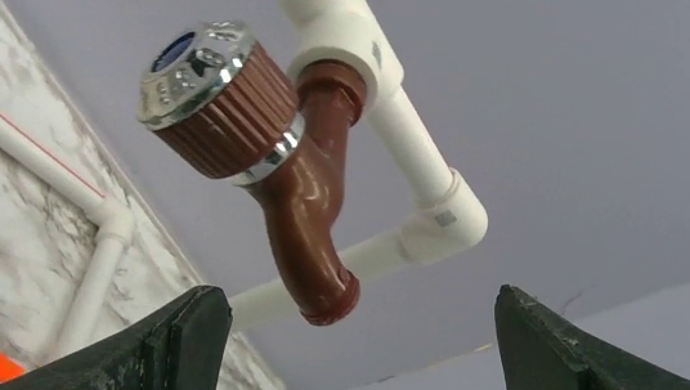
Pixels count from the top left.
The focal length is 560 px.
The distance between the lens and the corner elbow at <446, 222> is 31 centimetres.
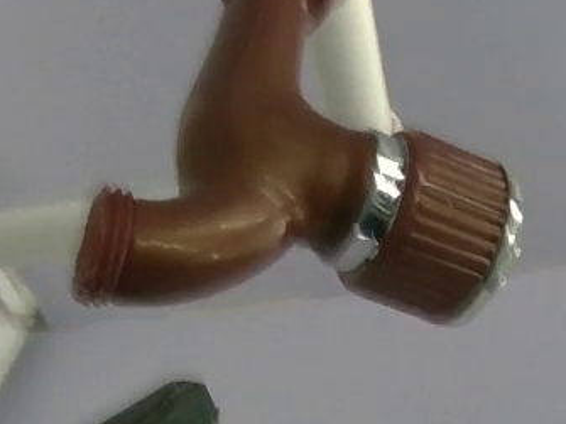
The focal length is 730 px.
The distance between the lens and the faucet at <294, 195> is 14 centimetres.
